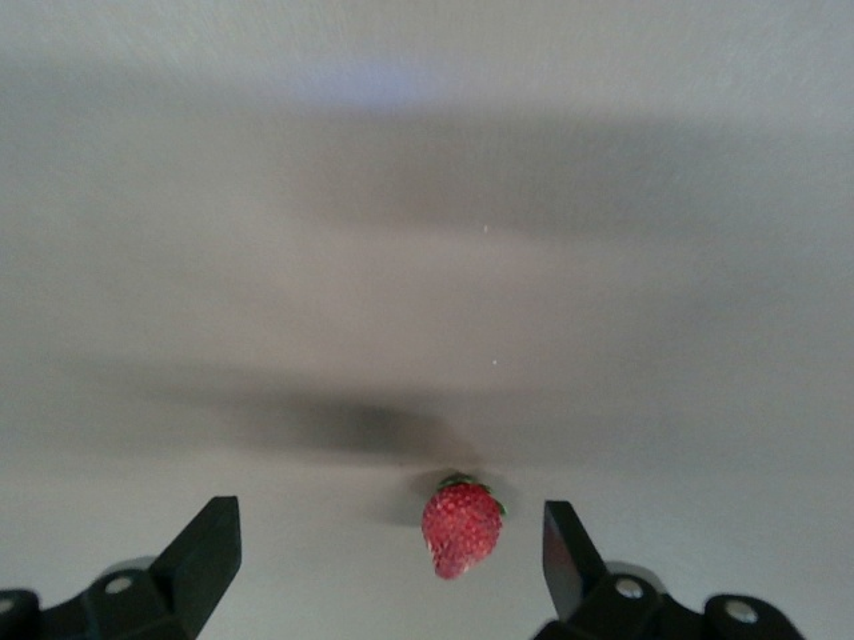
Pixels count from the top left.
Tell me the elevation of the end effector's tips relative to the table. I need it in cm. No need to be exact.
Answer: 4
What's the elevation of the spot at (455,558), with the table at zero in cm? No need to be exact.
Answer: 3
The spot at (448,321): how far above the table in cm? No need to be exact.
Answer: 0
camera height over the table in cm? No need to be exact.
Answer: 16
